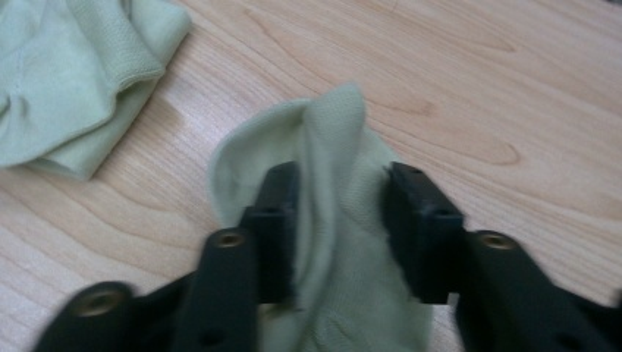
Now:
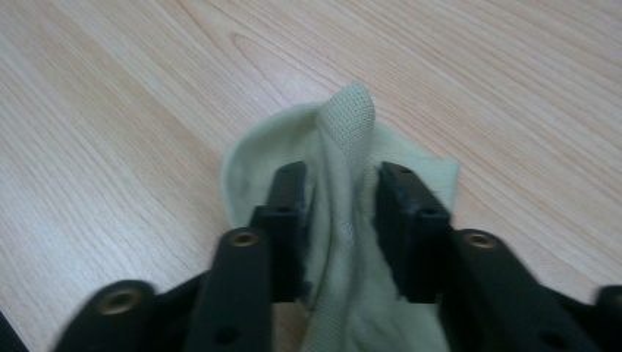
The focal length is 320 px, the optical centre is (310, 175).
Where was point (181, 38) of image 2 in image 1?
out of view
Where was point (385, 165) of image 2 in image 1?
on the gripper
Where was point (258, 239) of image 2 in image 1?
on the gripper
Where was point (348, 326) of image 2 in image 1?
moved
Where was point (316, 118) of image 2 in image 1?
moved
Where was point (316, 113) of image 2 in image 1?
moved
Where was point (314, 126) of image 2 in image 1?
moved
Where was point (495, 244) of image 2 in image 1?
on the gripper
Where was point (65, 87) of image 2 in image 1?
out of view
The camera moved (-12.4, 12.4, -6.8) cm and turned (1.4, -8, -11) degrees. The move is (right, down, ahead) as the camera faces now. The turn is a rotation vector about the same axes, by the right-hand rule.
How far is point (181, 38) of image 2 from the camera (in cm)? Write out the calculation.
Same point in image 1: out of view, so can't triangulate
Estimated depth ~ 14.4 cm
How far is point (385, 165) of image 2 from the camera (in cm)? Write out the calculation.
Same point in image 1: it moves with the camera, so can't triangulate
Estimated depth ~ 9.6 cm
